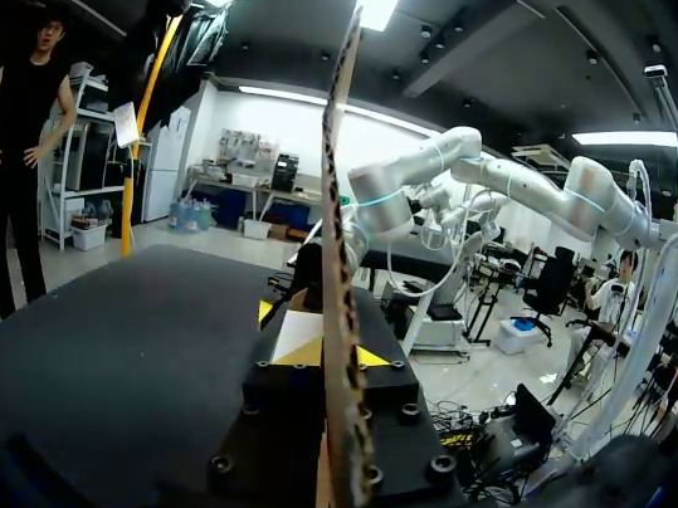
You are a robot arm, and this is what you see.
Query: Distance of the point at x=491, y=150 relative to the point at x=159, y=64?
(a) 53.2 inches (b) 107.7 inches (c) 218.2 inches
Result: (c)
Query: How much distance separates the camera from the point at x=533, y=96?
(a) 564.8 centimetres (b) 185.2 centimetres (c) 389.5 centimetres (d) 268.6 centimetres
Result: (d)
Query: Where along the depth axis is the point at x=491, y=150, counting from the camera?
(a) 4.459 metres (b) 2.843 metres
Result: (a)
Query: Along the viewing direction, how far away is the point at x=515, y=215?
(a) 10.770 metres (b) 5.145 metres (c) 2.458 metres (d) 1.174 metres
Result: (b)
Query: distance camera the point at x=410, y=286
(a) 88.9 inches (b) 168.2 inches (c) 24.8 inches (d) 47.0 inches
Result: (a)
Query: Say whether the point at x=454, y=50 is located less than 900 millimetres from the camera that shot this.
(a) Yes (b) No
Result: (b)
